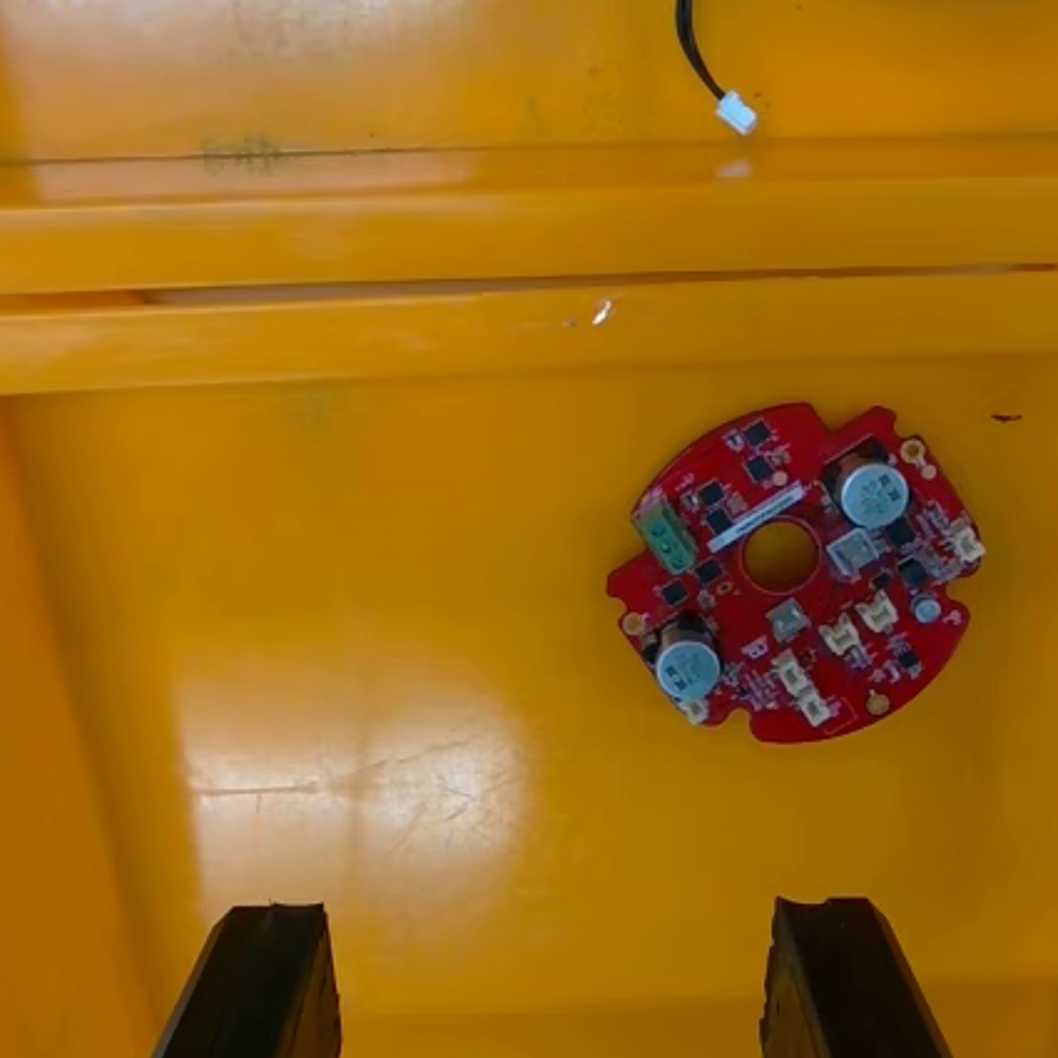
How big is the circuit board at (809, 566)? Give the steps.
Real size ≈ 9.0 cm
Endpoints: (647, 671), (947, 478)
Size in the image = √((947 − 647)² + (671 − 478)²) = 357 px
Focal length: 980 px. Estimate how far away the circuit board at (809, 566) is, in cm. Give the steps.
Depth = focal length × real size / size in the image = 980 × 9.0 / 357 = 24.7 cm
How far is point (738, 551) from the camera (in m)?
0.254
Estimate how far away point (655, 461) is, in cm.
25.2
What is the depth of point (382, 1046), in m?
0.321
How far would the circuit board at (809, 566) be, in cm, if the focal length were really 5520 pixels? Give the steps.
Depth = focal length × real size / size in the image = 5520 × 9.0 / 357 = 139.2 cm
